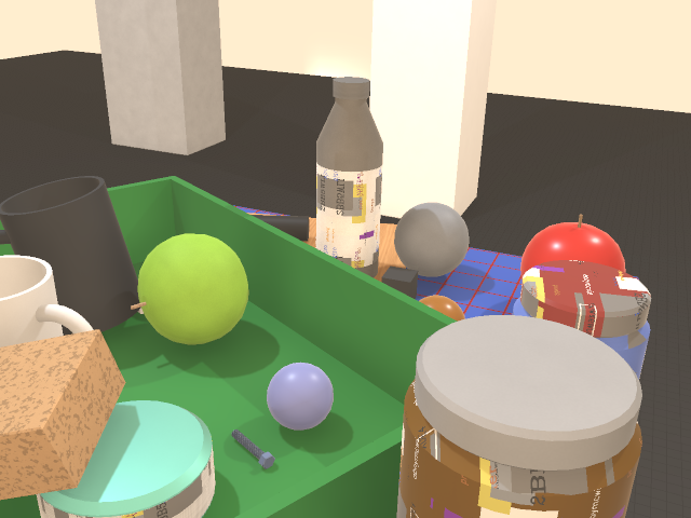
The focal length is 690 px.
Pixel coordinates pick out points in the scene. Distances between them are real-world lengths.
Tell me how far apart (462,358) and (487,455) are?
0.126ft

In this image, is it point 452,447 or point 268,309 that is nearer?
point 452,447

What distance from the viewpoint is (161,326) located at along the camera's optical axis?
475 millimetres

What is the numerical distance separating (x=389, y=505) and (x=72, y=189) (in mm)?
351

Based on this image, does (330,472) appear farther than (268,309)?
No

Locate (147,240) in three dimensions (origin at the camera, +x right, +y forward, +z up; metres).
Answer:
(-0.179, 0.631, 0.017)

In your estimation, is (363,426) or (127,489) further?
(363,426)

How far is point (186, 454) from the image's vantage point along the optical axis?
0.343 metres

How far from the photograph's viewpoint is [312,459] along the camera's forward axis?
1.292ft

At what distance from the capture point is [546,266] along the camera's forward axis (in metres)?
0.387

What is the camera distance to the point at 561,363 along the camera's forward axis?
23.8 cm

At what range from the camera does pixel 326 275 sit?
473 millimetres

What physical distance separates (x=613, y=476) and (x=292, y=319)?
334mm

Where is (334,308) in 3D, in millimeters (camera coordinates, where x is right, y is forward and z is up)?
(-8, 476, -34)

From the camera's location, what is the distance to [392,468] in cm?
30.1

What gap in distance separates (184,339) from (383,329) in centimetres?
14.1

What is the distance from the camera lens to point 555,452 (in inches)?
8.05

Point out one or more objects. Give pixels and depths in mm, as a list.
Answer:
- mug (71, 246): 473 mm
- bottle (350, 178): 568 mm
- bolt (254, 449): 392 mm
- jar (518, 423): 207 mm
